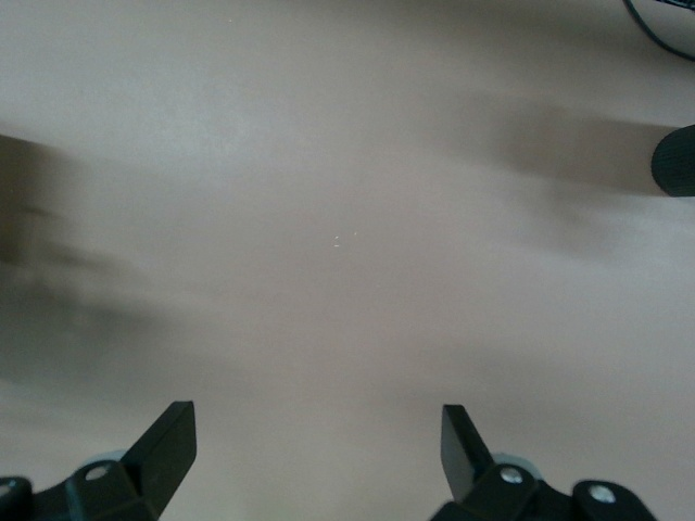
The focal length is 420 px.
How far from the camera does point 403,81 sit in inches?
22.76

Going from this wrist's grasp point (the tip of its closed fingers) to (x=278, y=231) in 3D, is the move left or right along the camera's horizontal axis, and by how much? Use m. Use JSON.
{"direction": "left", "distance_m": 0.092}

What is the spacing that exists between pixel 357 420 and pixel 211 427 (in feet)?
0.730

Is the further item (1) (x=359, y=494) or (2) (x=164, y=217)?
(1) (x=359, y=494)

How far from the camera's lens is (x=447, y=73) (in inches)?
22.69

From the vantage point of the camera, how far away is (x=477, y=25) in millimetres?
569

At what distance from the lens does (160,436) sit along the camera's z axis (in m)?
0.125

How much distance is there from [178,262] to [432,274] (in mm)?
368

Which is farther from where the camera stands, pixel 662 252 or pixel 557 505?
pixel 662 252

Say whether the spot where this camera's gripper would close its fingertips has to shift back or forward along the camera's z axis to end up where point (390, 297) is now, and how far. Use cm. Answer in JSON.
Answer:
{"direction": "forward", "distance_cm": 44.7}

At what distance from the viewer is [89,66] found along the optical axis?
22.83 inches

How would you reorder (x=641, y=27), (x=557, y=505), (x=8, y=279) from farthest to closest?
(x=8, y=279)
(x=641, y=27)
(x=557, y=505)

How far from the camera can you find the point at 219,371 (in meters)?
0.625

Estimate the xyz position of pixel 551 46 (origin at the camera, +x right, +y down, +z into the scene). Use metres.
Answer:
(0.275, -0.297, 0.571)

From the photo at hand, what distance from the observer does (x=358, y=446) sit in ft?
2.084

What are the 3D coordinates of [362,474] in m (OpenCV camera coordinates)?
(0.018, 0.326, 0.640)

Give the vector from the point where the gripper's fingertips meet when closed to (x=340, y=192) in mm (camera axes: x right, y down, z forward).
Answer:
(-3, -158, 431)

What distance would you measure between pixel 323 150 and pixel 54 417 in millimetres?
572

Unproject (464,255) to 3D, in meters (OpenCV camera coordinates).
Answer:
(0.163, -0.009, 0.603)

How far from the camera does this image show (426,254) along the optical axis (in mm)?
603

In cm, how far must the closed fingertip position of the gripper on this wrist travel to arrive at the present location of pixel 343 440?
51.5

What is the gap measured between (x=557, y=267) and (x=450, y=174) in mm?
206

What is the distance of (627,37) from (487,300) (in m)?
0.407

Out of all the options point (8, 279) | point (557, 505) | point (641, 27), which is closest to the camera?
point (557, 505)

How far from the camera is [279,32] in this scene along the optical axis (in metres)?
0.573

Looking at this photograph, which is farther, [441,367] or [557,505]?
[441,367]

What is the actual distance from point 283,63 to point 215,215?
232mm
